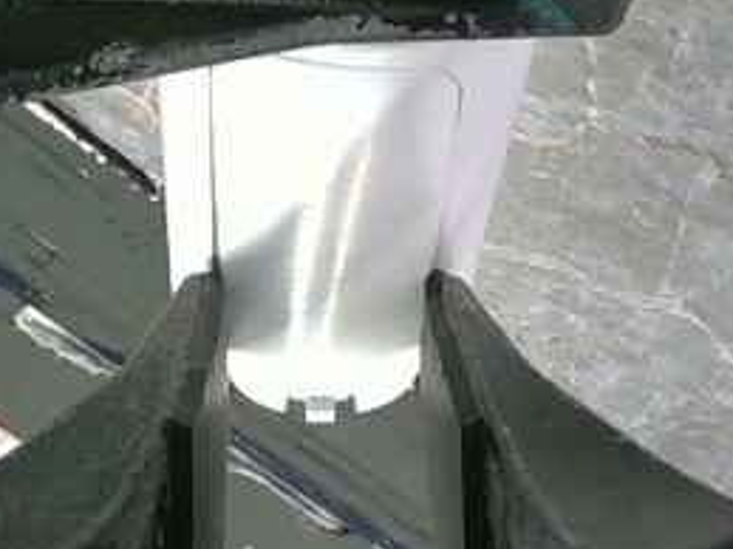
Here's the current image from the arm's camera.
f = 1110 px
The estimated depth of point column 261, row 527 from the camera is 0.393 m.
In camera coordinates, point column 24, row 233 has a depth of 0.336 m.
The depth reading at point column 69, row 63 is 0.097 m.
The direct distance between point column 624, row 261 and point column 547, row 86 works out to 0.059 m.
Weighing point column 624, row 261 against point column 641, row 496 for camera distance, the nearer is point column 641, row 496.
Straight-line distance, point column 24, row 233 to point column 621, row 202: 0.177 m.
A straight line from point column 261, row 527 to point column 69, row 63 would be 0.314 m long.
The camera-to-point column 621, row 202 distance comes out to 0.305 m.
